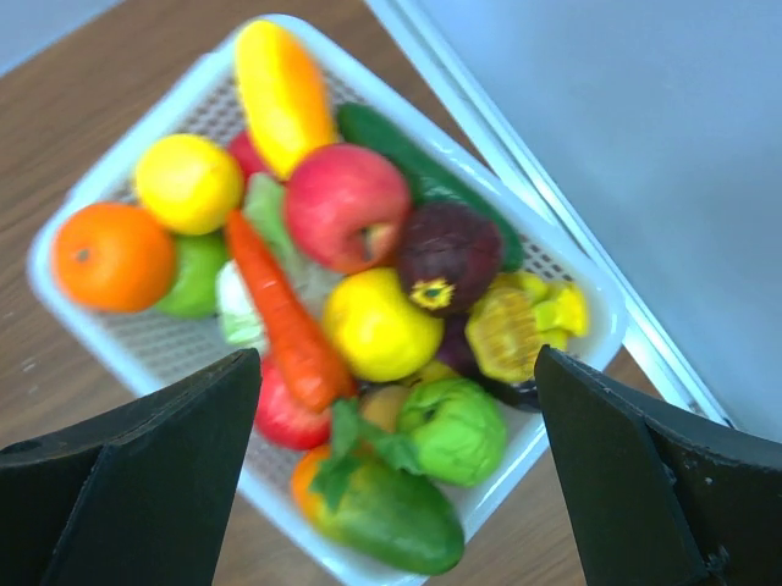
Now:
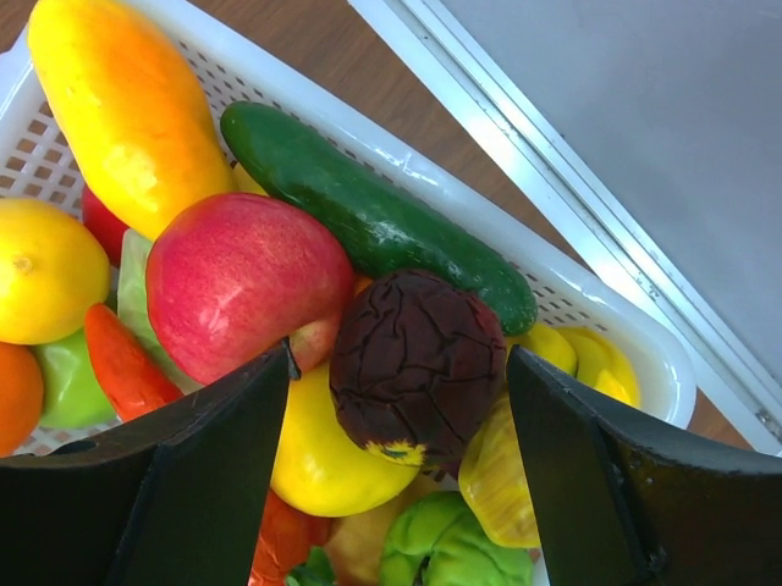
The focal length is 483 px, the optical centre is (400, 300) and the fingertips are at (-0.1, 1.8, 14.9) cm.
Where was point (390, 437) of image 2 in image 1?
[433, 276]
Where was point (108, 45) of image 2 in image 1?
[283, 53]
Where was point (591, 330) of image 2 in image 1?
[560, 282]
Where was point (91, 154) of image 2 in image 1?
[259, 110]
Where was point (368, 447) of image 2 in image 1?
[416, 288]
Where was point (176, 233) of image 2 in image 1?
[309, 159]
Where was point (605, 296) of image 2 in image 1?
[571, 253]
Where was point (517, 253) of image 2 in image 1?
[515, 217]
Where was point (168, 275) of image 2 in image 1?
[300, 181]
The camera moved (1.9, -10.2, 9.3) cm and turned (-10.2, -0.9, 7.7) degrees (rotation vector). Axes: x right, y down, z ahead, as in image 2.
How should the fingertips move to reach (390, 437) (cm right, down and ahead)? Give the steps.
In image 1: (433, 276)
Lens distortion: small
With the camera's turn undone = (433, 276) rotated by (10.2, 0.9, -7.7) degrees = (432, 183)
Parallax in y = 183 - 437 = -254 px
Pixels from centre = 183 - 300 = -117 px
Depth = (focal length · move down - pixels from centre · move ahead) / parallax = (483 · (-10.2) - (-117) · 9.3) / (-254) = (-4926.6 - (-1088.1)) / (-254) = -3838.5 / (-254) = 15.1 cm
Right of the camera = (x - centre x) · depth / focal length = (390 - 400) · 15.1 / 483 = -0.3 cm
Down from the camera = (y - centre y) · depth / focal length = (437 - 300) · 15.1 / 483 = 4.3 cm
Offset = (right, down, depth) - fingertips = (-0.3, 4.3, 15.1) - (-0.1, 1.8, 14.9) = (-0.2, 2.5, 0.2) cm
Is that point where the fingertips would close? maybe
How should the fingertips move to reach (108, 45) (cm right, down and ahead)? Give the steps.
In image 1: (283, 53)
Lens distortion: small
With the camera's turn undone = (283, 53) rotated by (10.2, 0.9, -7.7) degrees = (236, -45)
Parallax in x = 236 - 108 = 128 px
Pixels from centre = 236 - 400 = -164 px
Depth = (focal length · move right - pixels from centre · move ahead) / parallax = (483 · 1.9 - (-164) · 9.3) / 128 = (917.7 - (-1525.2)) / 128 = 2442.9 / 128 = 19.1 cm
Right of the camera ≈ -11.8 cm
Down from the camera ≈ -10.3 cm
Offset = (right, down, depth) - fingertips = (-11.8, -10.3, 19.1) - (-0.1, 1.8, 14.9) = (-11.7, -12.1, 4.2) cm
Is that point where the fingertips would close? no
